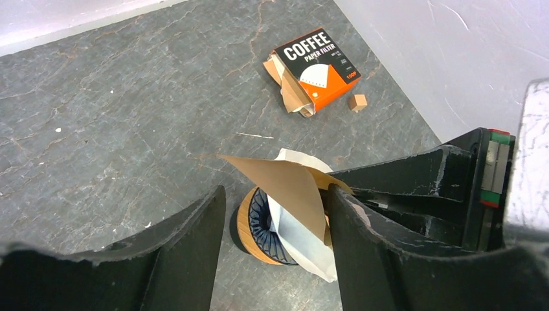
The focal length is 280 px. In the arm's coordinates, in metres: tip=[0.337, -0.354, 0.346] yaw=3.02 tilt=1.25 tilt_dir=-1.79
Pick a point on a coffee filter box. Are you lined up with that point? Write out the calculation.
Coffee filter box: at (309, 67)
Where the gripper would land if it went straight down: (220, 237)
Error right in the image: about 0.140 m
Error up in the image: about 0.305 m
Image right, in the arm's axes = (cos(yaw), sin(yaw)) = (cos(3.02), sin(3.02)) = (-0.993, 0.121)
Image up, in the arm's axes = (-sin(yaw), cos(yaw)) = (-0.121, -0.993)
Move = error right * image right + error up * image up = 0.140 * (-0.993, 0.121) + 0.305 * (-0.121, -0.993) = (-0.176, -0.286) m
Goal = tip + move = (0.337, -0.354) + (-0.176, -0.286) = (0.161, -0.640) m
Length of the move = sqrt((-0.176)^2 + (-0.286)^2) = 0.336 m
Lined up (within 0.02 m)? 0.336 >= 0.02, so no
